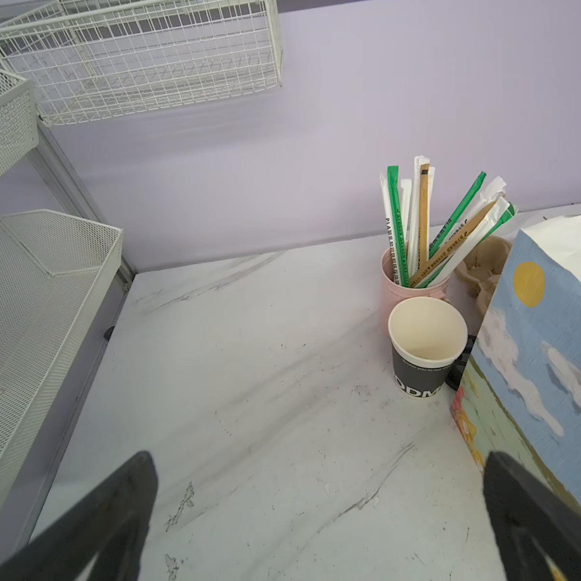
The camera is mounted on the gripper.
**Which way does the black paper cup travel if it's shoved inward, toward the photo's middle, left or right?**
Left

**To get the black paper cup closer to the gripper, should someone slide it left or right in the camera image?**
Left

